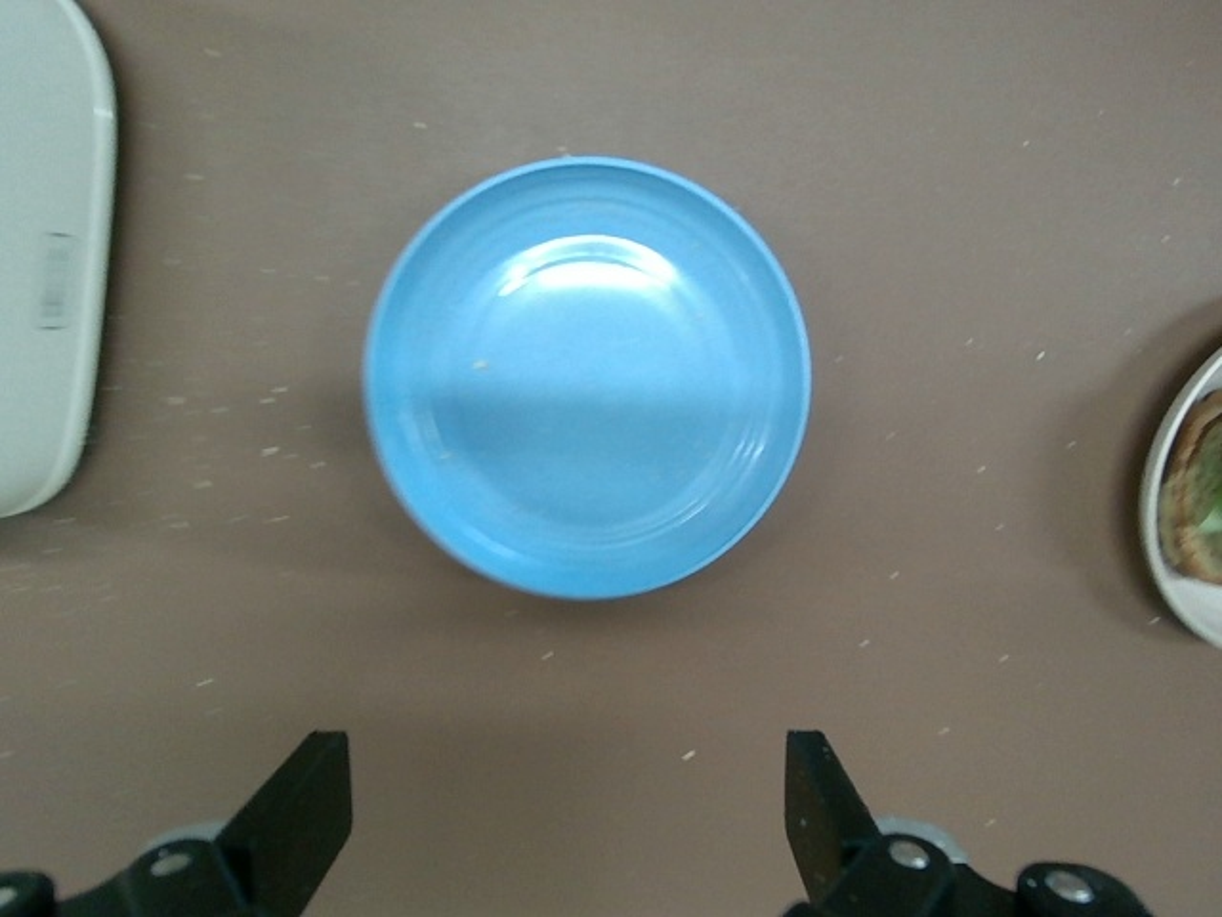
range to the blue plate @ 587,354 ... 34.7 centimeters
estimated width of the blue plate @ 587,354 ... 19.7 centimeters
